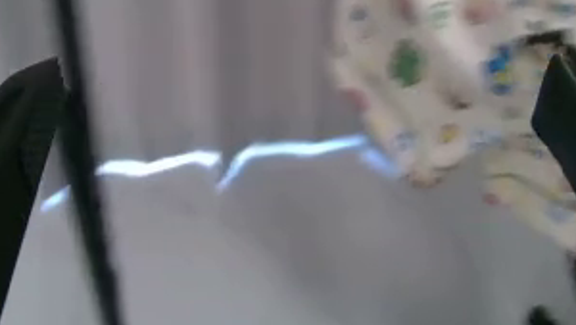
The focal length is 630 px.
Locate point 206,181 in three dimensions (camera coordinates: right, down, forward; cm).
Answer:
(-17.9, 4.1, 135.4)

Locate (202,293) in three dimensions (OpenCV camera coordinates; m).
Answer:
(-0.161, 0.240, 1.174)

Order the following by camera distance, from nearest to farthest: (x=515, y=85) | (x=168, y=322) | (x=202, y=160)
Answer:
1. (x=515, y=85)
2. (x=168, y=322)
3. (x=202, y=160)

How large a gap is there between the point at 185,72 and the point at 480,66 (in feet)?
2.78

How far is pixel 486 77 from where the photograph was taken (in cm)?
54.2

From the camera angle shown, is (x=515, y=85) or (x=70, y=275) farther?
(x=70, y=275)

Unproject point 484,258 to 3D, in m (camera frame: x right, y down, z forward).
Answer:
(0.387, 0.187, 1.281)

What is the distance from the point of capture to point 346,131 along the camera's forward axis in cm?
148.1

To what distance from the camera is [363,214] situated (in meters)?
1.33

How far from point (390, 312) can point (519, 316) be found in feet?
0.77

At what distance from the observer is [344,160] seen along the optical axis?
4.672ft

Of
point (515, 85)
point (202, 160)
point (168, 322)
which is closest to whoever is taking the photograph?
point (515, 85)

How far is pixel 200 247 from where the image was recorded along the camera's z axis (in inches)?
48.94

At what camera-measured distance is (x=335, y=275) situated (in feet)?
4.02

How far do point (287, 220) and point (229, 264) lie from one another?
15.9 centimetres

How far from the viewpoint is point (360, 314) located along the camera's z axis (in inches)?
46.28

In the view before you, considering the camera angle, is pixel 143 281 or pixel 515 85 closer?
pixel 515 85

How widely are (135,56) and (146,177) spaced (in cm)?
26.9

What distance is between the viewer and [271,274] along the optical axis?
3.994 ft

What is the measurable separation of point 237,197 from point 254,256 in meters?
0.15

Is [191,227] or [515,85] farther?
[191,227]

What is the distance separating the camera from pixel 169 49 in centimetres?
123.7

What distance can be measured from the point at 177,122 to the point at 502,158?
2.896ft
